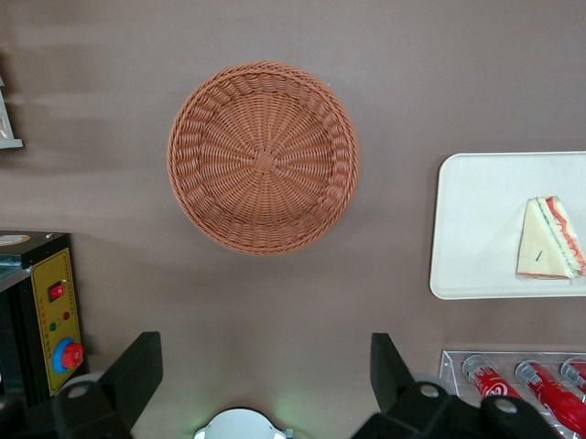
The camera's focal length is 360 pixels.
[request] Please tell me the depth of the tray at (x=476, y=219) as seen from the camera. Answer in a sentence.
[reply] Looking through the camera, the tray at (x=476, y=219) is about 62.4 cm away.
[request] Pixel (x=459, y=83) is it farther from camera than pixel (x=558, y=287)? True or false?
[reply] False.
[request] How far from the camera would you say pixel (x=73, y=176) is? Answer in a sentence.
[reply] Pixel (x=73, y=176) appears at a camera distance of 59.9 cm.
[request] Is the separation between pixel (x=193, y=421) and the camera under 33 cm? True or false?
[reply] False.
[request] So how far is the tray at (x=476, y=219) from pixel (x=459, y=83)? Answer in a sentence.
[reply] In the real scene, the tray at (x=476, y=219) and pixel (x=459, y=83) are separated by 23.3 cm, point to point.
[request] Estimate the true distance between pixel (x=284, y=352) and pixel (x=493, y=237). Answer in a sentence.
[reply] The Euclidean distance from pixel (x=284, y=352) to pixel (x=493, y=237) measures 44.2 cm.
